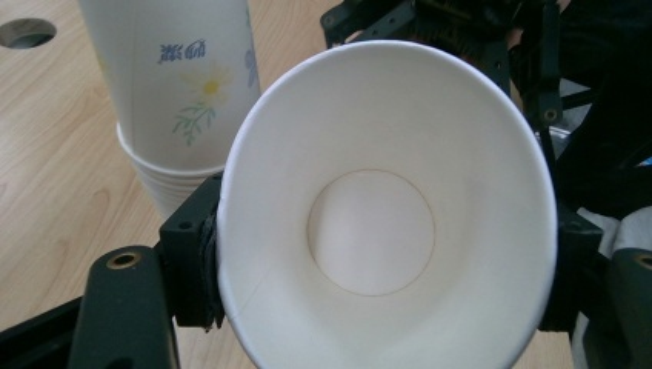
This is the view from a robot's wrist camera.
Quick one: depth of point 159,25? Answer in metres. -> ~0.104 m
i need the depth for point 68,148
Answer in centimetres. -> ~25.8 cm
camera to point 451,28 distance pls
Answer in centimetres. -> ~16.9 cm
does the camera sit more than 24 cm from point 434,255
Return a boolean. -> False
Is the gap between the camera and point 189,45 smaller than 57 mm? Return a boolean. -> False
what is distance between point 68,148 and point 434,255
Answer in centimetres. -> ~28.6 cm
